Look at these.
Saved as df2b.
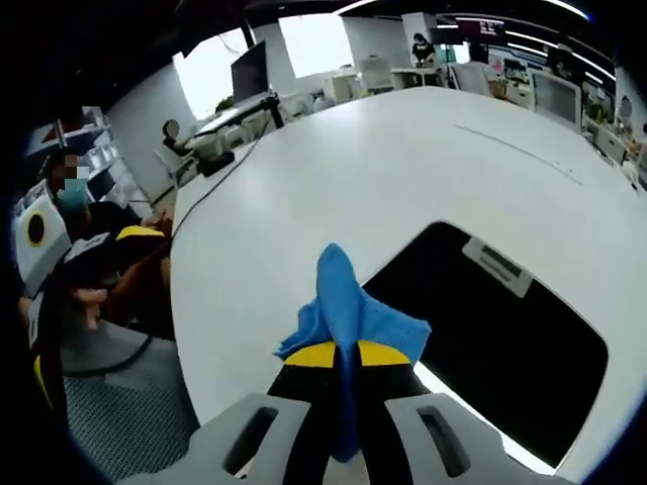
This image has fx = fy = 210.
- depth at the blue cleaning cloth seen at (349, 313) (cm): 12
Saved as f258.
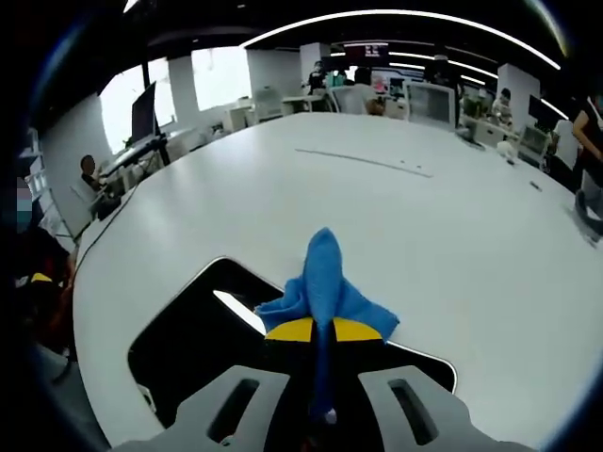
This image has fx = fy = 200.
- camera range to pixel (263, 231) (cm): 22
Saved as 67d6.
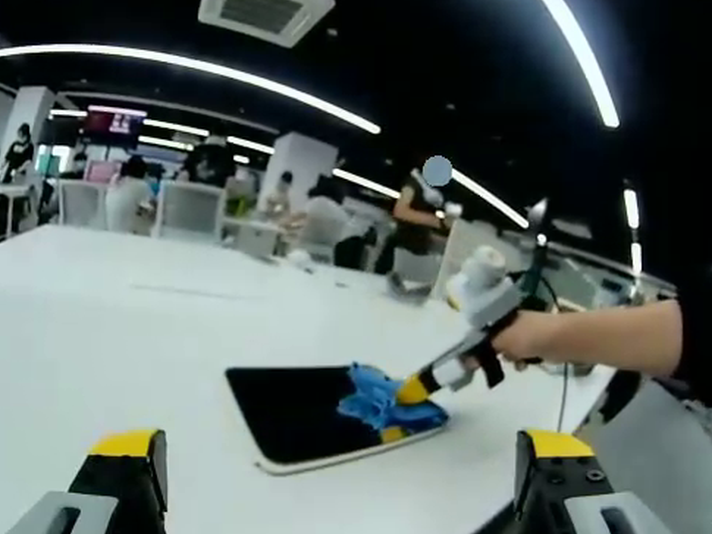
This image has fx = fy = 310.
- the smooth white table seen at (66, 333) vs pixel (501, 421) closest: smooth white table seen at (66, 333)
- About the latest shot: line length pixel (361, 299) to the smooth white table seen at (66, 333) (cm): 79
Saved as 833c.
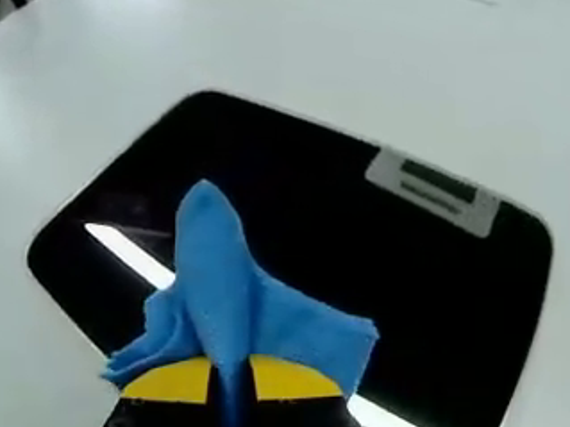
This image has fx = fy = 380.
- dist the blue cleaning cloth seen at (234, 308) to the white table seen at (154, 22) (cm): 34
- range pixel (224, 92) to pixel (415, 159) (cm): 13
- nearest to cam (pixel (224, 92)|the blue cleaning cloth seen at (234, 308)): blue cleaning cloth seen at (234, 308)
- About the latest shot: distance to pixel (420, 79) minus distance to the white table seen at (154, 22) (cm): -10
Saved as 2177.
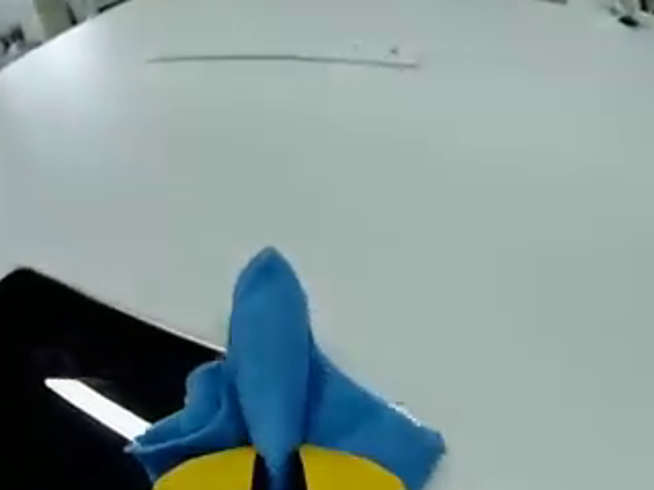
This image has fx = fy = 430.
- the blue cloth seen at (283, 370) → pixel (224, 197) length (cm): 14
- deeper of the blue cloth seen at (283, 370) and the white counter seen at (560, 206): white counter
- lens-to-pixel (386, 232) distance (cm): 20
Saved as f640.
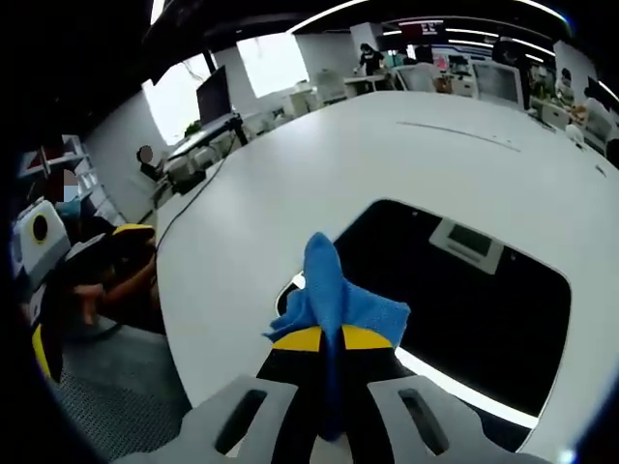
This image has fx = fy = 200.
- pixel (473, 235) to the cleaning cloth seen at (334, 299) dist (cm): 13
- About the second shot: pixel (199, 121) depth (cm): 373
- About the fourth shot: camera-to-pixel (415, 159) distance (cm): 18
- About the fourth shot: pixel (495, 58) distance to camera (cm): 26
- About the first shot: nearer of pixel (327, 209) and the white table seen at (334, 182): pixel (327, 209)
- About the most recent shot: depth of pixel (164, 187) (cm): 171
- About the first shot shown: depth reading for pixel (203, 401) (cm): 12
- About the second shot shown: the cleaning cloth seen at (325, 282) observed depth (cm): 12
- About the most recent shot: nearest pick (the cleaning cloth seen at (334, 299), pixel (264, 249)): cleaning cloth seen at (334, 299)
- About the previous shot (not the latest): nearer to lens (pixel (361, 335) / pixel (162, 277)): pixel (361, 335)
